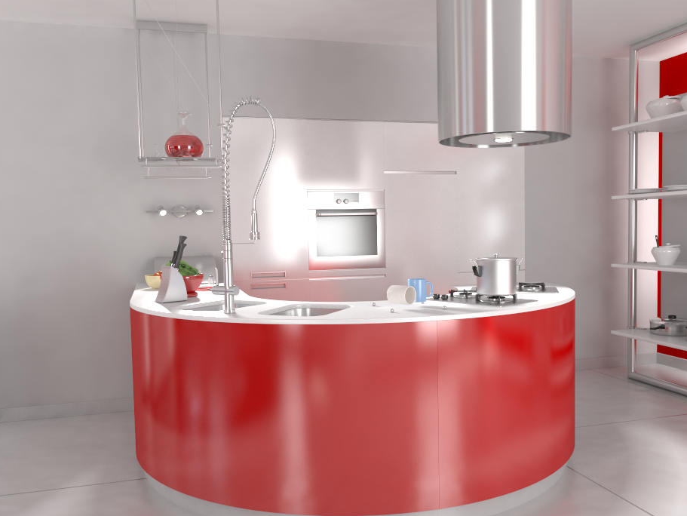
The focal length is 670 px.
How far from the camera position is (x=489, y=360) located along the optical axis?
2733 millimetres

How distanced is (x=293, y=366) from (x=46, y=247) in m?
2.60

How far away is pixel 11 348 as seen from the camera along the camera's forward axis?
175 inches

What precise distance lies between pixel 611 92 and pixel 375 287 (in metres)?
2.61

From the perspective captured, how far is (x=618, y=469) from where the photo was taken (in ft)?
10.8

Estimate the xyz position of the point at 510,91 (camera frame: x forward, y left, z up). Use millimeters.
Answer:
(2980, -747, 741)

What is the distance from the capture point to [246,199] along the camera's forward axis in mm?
4812

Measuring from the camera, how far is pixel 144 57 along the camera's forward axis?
4.59 metres

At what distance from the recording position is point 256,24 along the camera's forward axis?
4.51 metres

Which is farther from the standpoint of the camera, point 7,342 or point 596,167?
point 596,167

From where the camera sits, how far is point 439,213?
17.1 ft

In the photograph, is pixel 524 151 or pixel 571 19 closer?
pixel 571 19

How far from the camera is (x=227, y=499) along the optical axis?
2762 millimetres

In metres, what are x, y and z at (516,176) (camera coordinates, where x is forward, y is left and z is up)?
(5.37, -1.39, 0.66)

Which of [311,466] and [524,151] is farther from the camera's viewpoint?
[524,151]

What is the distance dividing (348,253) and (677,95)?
9.19 ft

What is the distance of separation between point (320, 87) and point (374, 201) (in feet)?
3.01

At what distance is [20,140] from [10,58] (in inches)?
20.6

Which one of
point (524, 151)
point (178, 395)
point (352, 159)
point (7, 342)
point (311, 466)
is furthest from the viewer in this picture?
point (524, 151)

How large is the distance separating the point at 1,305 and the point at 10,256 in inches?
13.0

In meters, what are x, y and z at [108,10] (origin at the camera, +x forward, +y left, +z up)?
(4.19, 1.45, 1.53)

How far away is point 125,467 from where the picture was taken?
11.5ft

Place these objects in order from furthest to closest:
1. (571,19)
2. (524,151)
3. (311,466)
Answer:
(524,151)
(571,19)
(311,466)
